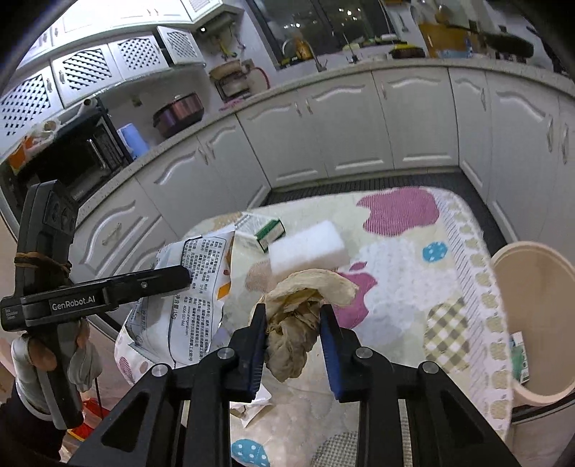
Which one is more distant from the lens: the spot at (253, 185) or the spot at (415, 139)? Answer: Looks like the spot at (253, 185).
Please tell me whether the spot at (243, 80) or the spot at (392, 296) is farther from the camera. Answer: It's the spot at (243, 80).
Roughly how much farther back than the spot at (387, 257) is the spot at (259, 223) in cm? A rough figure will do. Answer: It's 10cm farther away.
